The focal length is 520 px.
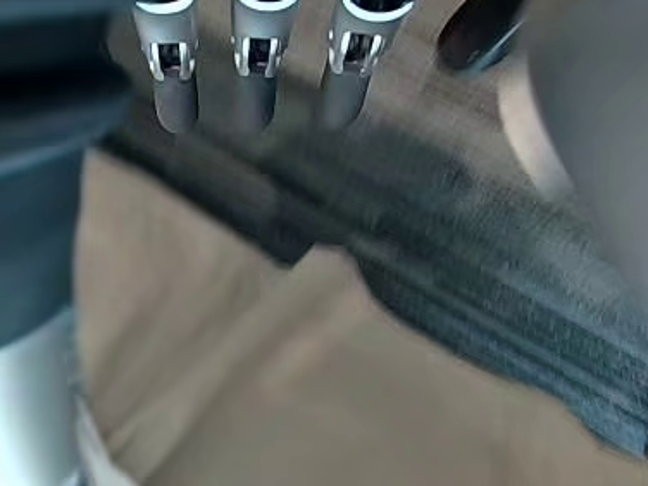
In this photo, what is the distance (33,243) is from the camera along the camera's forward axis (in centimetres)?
6.5

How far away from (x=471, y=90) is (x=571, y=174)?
46.4cm

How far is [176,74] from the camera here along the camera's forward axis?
5.98 inches

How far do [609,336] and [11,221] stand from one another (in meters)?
0.681

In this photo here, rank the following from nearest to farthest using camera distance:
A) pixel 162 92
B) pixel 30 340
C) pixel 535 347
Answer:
pixel 30 340
pixel 162 92
pixel 535 347

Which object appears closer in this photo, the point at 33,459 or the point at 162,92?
the point at 33,459

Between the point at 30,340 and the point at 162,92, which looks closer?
the point at 30,340

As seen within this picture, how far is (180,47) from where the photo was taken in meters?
0.141

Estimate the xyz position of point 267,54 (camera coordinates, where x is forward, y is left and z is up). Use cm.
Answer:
(15.5, 1.7, 5.6)

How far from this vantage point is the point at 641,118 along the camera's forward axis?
0.471 feet

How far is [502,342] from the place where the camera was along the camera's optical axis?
67.4 centimetres

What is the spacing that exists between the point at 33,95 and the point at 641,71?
0.463 ft

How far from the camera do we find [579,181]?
16.5 cm

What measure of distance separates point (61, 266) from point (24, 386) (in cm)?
2.0

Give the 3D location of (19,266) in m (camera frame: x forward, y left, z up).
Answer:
(0.064, 0.041, -0.003)

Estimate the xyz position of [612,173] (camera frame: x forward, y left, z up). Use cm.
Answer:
(15.3, -7.3, 1.8)

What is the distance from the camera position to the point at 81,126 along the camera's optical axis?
2.31 inches

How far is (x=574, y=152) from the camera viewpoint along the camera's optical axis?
16.3cm

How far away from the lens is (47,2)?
4.8 centimetres

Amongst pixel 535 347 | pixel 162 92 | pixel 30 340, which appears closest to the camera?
pixel 30 340

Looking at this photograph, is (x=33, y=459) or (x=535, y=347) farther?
(x=535, y=347)
